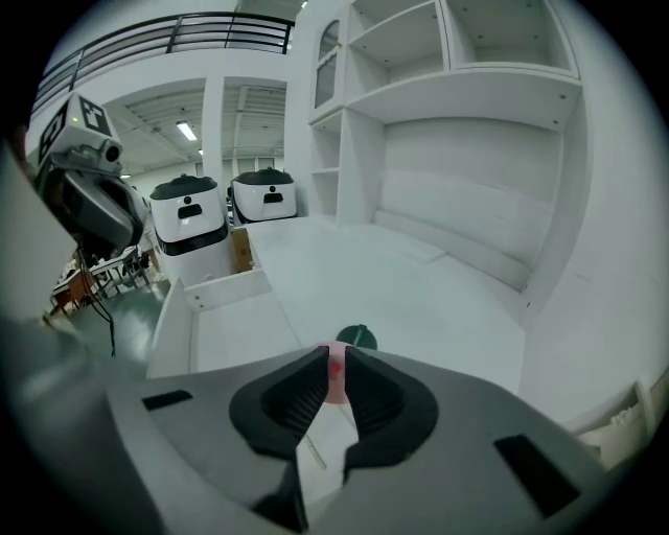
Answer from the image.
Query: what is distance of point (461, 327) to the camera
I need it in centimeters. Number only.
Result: 22.6
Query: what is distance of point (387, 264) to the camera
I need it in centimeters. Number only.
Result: 41.0
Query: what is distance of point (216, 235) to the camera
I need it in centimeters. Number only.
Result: 102.2
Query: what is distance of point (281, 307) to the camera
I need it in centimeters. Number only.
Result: 25.7
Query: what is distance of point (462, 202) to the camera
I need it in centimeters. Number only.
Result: 43.9
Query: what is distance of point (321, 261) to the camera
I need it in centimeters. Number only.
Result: 40.5
